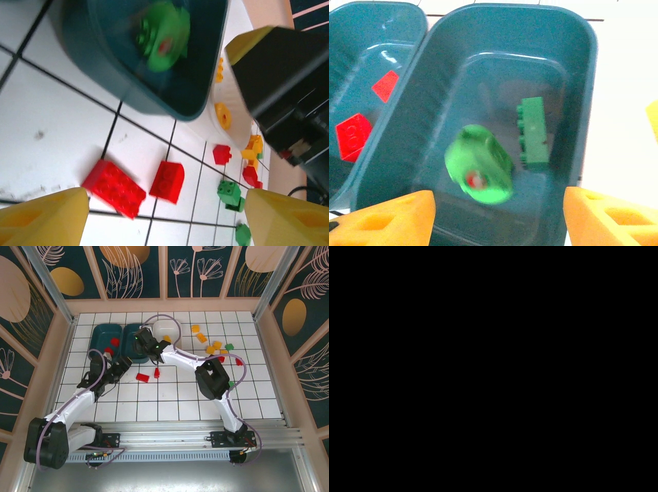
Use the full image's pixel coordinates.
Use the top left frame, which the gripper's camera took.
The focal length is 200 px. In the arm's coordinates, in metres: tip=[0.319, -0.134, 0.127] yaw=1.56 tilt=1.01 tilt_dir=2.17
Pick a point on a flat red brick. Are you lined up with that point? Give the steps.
Flat red brick: at (114, 187)
Going straight down, the gripper lands at: (52, 169)
Gap right in the image ≈ 0.047 m
Gap up in the image ≈ -0.020 m
Image right, in the arm's axes = (cos(yaw), sin(yaw)) = (cos(1.56), sin(1.56)) = (0.011, 1.000)
Image up, in the arm's axes = (-sin(yaw), cos(yaw)) = (-1.000, 0.011)
Move = gap right · image right + gap up · image up = 0.047 · (0.011, 1.000) + (-0.020) · (-1.000, 0.011) = (0.021, 0.047) m
Goal = tip + move = (0.319, -0.134) + (0.021, 0.047) = (0.340, -0.087) m
Distance to move = √(0.021² + 0.047²) = 0.051 m
Lined up (within 0.02 m)? 0.051 ≥ 0.02, so no
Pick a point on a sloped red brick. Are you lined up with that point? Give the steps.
Sloped red brick: at (168, 181)
Going straight down, the gripper lands at: (52, 169)
Gap right in the image ≈ 0.126 m
Gap up in the image ≈ -0.029 m
Image right, in the arm's axes = (cos(yaw), sin(yaw)) = (cos(1.56), sin(1.56)) = (0.011, 1.000)
Image up, in the arm's axes = (-sin(yaw), cos(yaw)) = (-1.000, 0.011)
Move = gap right · image right + gap up · image up = 0.126 · (0.011, 1.000) + (-0.029) · (-1.000, 0.011) = (0.030, 0.126) m
Goal = tip + move = (0.319, -0.134) + (0.030, 0.126) = (0.349, -0.008) m
Distance to move = √(0.030² + 0.126²) = 0.130 m
Lined up (within 0.02 m)? 0.130 ≥ 0.02, so no
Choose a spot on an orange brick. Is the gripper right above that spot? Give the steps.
Orange brick: at (222, 113)
Going straight down, the gripper lands at: (52, 169)
Gap right in the image ≈ 0.256 m
Gap up in the image ≈ 0.063 m
Image right, in the arm's axes = (cos(yaw), sin(yaw)) = (cos(1.56), sin(1.56)) = (0.011, 1.000)
Image up, in the arm's axes = (-sin(yaw), cos(yaw)) = (-1.000, 0.011)
Move = gap right · image right + gap up · image up = 0.256 · (0.011, 1.000) + 0.063 · (-1.000, 0.011) = (-0.060, 0.257) m
Goal = tip + move = (0.319, -0.134) + (-0.060, 0.257) = (0.259, 0.123) m
Distance to move = √((-0.060)² + 0.257²) = 0.264 m
Lined up (within 0.02 m)? 0.264 ≥ 0.02, so no
